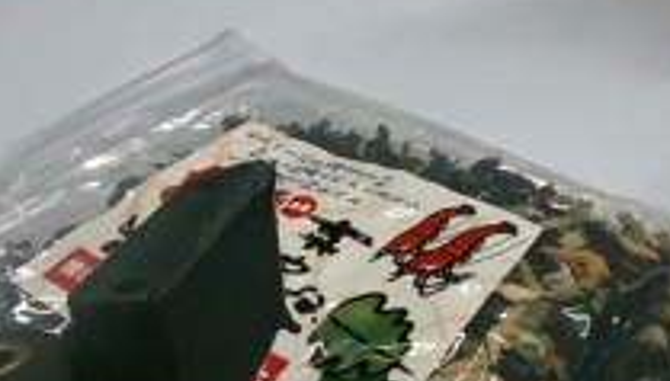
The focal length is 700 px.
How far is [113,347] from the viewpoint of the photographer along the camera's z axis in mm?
78

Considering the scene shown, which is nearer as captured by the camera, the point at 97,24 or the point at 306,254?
the point at 306,254

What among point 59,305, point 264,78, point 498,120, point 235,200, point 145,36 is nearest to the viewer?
point 235,200

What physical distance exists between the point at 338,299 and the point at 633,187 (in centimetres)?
13.1

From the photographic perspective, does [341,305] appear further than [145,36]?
No

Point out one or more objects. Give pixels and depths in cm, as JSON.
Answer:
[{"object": "bag", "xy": [351, 334], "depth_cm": 18.0}]

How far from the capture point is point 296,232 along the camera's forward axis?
216 millimetres

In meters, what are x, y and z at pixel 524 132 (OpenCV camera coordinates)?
(0.078, -0.024, 0.280)

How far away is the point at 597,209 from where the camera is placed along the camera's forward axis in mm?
225

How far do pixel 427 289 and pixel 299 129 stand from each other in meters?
0.10

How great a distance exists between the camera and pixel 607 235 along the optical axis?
21.1 cm

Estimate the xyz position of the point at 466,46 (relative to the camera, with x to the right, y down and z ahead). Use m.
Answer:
(0.064, -0.070, 0.337)

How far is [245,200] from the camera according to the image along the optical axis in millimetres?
98

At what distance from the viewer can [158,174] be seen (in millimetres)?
251

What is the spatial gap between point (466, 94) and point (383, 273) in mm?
134

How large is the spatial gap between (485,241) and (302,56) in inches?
6.45

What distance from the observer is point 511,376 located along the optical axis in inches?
6.50

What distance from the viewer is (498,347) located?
172 millimetres
